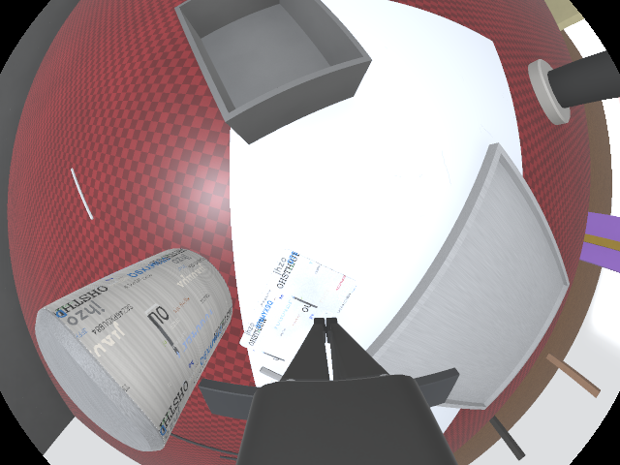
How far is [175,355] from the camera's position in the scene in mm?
64

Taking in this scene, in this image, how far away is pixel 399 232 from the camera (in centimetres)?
13.5

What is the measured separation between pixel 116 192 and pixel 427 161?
239 millimetres

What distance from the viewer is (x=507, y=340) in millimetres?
157

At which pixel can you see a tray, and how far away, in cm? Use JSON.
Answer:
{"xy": [271, 59], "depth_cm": 11.2}

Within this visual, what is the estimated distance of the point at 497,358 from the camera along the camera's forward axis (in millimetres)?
161

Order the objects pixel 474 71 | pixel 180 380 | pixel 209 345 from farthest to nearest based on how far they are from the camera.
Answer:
pixel 474 71, pixel 209 345, pixel 180 380

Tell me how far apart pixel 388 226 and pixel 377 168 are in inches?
1.50

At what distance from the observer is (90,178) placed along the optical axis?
4.78 inches

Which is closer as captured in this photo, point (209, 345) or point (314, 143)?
point (209, 345)

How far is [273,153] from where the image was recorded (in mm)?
125

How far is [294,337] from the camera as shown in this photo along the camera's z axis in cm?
14.4

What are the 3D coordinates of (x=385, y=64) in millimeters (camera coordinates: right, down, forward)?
(54, -121, 116)

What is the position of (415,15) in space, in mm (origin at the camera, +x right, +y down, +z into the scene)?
(94, -193, 106)

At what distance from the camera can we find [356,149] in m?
0.13

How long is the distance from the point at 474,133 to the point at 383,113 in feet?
0.27

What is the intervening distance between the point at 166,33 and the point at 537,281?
460mm

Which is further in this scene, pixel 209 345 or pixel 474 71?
pixel 474 71

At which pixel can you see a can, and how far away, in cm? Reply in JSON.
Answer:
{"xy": [137, 343], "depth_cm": 5.0}

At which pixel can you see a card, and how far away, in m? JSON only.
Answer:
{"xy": [294, 305], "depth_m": 0.140}
